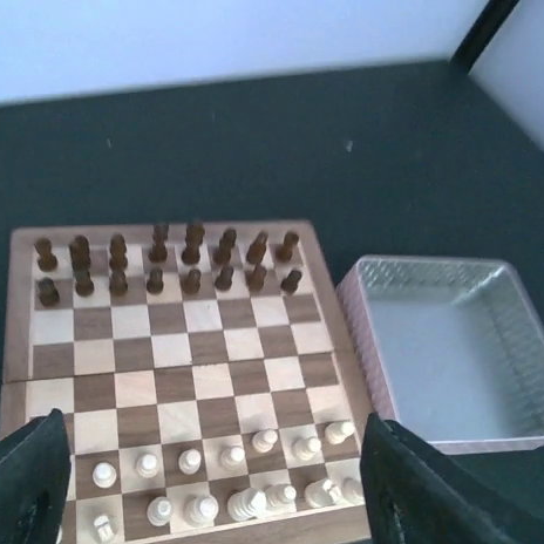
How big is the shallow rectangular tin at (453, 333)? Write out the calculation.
Actual size ~ 17.5 cm
Opposite edges: (430, 258), (491, 450)
Size in pixels = sqrt((491 - 430)**2 + (450 - 258)**2) = 201 px
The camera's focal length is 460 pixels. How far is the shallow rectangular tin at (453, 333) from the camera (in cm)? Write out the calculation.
Depth = focal length * actual size / size in pixels = 460 * 17.5 / 201 = 40.0 cm
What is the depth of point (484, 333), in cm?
46.5
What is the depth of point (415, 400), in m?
0.41
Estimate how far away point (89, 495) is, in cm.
31.2
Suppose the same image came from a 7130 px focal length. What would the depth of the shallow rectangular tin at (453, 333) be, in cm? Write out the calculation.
Depth = focal length * actual size / size in pixels = 7130 * 17.5 / 201 = 620.8 cm
